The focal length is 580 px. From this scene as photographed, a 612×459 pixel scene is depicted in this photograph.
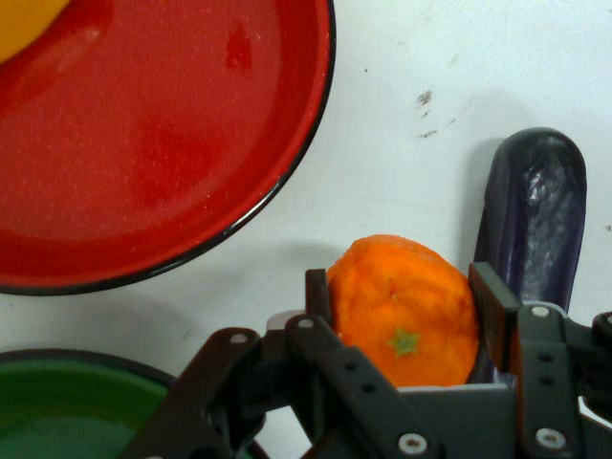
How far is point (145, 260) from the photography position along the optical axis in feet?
0.735

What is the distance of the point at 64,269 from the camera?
22.9 cm

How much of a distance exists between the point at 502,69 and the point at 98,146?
19.8 cm

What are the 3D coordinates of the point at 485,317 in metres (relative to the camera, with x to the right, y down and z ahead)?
(0.053, 0.027, 0.173)

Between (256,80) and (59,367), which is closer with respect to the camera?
(59,367)

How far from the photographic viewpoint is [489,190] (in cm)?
26.7

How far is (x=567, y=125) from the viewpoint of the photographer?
0.936 feet

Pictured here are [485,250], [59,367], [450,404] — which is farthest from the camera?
[485,250]

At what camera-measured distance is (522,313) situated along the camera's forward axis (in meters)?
0.148

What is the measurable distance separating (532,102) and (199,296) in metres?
0.186

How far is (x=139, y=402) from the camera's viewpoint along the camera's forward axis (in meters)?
0.228

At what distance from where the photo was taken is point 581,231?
0.802 ft

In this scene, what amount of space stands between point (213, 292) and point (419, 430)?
6.81 inches

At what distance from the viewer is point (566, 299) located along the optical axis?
24.0 cm

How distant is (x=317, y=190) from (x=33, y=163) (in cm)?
12.6

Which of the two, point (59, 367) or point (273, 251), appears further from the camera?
point (273, 251)

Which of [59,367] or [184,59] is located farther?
[184,59]

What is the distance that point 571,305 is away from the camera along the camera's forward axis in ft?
0.873

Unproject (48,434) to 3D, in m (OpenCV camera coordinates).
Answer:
(-0.101, 0.081, 0.229)

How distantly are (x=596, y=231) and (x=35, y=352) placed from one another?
9.87 inches

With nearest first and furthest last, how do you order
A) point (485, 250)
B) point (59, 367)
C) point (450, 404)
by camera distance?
point (450, 404), point (59, 367), point (485, 250)

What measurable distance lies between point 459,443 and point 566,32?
263 millimetres

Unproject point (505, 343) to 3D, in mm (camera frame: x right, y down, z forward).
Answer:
(54, 31, 157)
